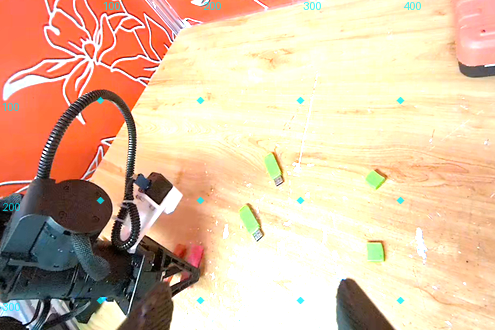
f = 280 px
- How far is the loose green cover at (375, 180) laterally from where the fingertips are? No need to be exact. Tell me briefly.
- Maybe 0.14 meters to the right.
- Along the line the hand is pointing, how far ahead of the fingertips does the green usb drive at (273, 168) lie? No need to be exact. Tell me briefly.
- About 0.30 meters along the axis.
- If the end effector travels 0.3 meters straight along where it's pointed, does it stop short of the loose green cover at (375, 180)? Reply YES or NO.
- NO.
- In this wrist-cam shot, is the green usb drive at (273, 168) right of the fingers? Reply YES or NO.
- YES.
